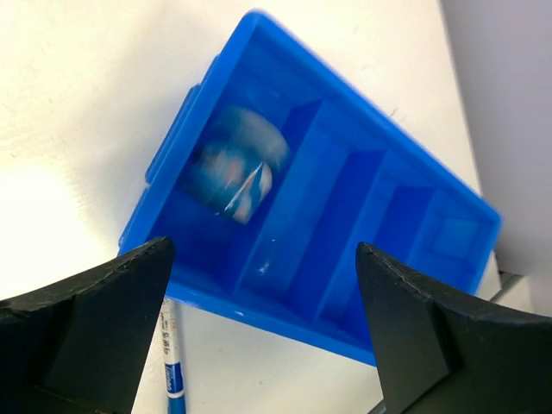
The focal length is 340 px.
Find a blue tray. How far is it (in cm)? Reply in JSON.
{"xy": [357, 183], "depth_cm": 33.6}
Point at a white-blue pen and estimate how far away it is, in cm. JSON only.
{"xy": [173, 368], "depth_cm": 29.4}
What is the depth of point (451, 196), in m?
0.358
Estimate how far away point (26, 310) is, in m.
0.069
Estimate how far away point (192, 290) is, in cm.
22.5
